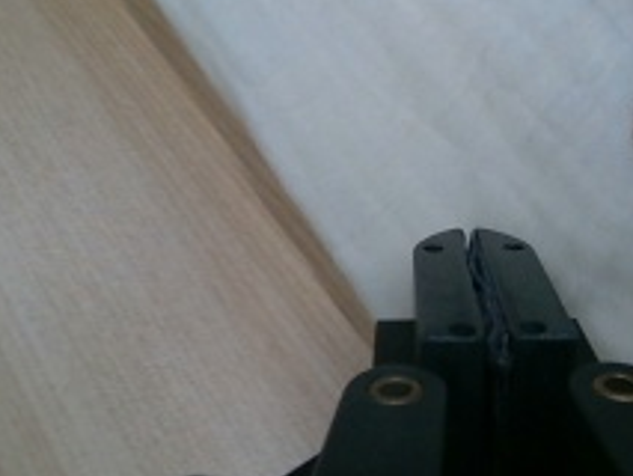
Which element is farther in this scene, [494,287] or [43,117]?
[43,117]

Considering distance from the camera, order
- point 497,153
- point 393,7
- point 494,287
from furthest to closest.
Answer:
point 393,7, point 497,153, point 494,287

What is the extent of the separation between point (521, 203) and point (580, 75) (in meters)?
0.026

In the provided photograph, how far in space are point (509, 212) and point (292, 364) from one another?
0.151 ft

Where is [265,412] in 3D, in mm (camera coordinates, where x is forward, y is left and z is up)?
(113, 8, -30)

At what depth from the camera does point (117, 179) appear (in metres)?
0.136

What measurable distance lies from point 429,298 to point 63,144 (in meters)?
0.093

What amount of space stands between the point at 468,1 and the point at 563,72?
26 millimetres

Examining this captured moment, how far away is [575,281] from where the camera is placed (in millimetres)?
92

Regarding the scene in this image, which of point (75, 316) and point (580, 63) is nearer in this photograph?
point (580, 63)

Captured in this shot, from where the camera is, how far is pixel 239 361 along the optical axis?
0.118 meters

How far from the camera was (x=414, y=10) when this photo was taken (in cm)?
12.3

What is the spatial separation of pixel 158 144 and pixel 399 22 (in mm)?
54

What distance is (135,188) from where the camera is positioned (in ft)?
0.440

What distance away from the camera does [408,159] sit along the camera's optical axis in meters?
0.109

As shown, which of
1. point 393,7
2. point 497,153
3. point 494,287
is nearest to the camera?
point 494,287

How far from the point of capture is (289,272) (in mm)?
122

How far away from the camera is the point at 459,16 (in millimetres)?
119

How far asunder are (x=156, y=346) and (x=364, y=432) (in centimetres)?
6.8

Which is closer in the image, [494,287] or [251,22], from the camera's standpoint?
[494,287]

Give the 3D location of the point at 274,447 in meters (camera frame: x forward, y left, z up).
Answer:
(0.111, 0.007, -0.035)

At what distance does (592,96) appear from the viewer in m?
0.102

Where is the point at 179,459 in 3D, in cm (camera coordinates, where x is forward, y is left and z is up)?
(11.4, 2.2, -3.7)
